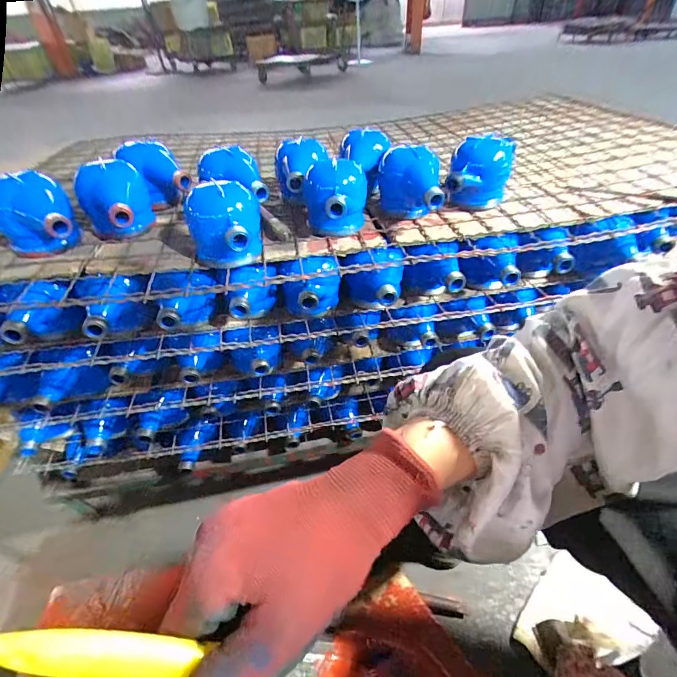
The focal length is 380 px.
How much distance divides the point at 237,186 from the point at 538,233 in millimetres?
398

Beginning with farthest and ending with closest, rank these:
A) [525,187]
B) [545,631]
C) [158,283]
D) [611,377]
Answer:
1. [525,187]
2. [545,631]
3. [158,283]
4. [611,377]

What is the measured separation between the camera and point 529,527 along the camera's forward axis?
215mm

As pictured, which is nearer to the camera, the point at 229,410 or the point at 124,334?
the point at 124,334

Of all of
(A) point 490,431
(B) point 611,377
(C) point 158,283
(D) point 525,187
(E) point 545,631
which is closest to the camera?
(A) point 490,431

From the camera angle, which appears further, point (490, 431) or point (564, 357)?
point (564, 357)

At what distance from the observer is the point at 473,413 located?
0.727 ft

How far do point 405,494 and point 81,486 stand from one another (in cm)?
67.7

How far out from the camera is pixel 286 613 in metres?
0.16

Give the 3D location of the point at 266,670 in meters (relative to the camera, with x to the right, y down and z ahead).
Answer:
(-0.029, 0.132, 0.153)

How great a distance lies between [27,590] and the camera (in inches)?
25.25

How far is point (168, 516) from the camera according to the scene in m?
0.70

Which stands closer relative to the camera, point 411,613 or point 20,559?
point 411,613

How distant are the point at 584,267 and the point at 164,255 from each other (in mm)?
567

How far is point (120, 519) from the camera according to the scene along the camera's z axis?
699mm

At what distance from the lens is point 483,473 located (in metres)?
0.22

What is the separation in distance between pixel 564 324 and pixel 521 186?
0.45 metres

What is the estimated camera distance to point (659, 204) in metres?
0.53

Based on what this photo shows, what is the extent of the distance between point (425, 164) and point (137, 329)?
1.434 ft

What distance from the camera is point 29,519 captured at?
0.72 m

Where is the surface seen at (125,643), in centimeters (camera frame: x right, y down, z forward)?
(-8.7, 12.4, 15.6)

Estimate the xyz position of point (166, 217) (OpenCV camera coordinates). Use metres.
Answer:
(-0.255, -0.179, 0.568)

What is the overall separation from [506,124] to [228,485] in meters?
0.98
